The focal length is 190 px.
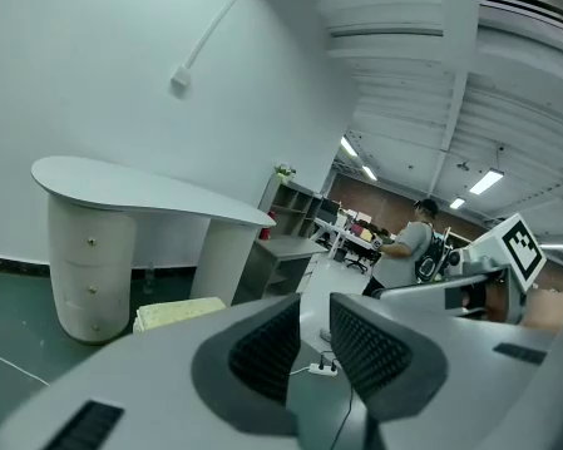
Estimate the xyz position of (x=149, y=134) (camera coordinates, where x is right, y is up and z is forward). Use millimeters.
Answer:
(-770, 484, 924)

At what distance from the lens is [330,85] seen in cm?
164.3

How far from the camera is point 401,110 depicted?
6.313 ft

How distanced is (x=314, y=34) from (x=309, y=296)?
2920mm

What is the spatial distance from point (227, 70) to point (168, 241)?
1.230 metres

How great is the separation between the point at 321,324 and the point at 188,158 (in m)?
2.005

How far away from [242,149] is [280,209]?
28.31 inches

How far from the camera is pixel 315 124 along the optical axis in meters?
1.779

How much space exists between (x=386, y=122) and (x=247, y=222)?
8.942 feet

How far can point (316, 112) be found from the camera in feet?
5.572

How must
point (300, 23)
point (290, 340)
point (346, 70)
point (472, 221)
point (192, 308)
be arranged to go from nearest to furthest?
point (290, 340) < point (192, 308) < point (300, 23) < point (346, 70) < point (472, 221)

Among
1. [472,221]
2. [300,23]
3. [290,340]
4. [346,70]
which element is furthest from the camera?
[472,221]

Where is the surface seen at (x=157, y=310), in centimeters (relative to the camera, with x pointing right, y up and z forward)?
(-45.8, -31.9, 63.7)

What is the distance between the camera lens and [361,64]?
1.519 meters

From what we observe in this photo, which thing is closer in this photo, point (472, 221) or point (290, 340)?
point (290, 340)

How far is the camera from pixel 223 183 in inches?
55.55

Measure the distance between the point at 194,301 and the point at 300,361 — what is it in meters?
0.805

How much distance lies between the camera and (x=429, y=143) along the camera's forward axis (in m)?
2.233

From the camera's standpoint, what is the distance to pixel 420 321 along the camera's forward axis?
63 millimetres

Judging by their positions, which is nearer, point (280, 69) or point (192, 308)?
point (192, 308)

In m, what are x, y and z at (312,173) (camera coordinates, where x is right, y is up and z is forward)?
(0.355, 0.593, 2.105)

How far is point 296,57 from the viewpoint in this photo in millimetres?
1238

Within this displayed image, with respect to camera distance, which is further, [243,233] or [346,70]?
[346,70]
